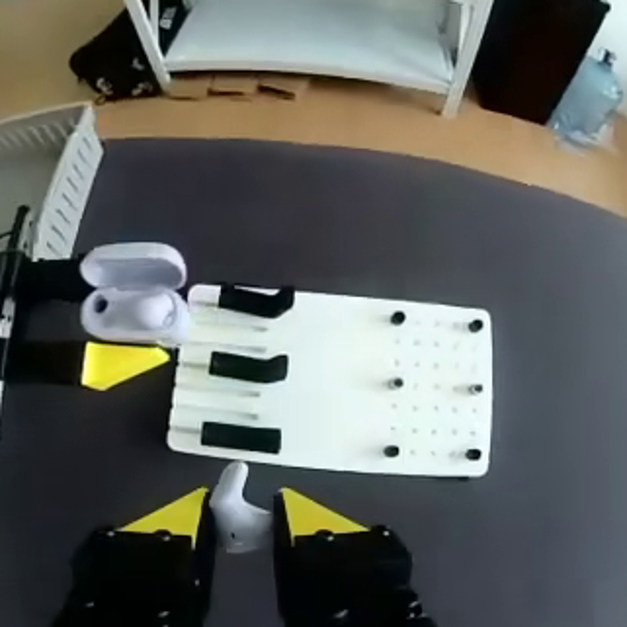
### Any idea how wide the white stand board is in centimetres?
15.6

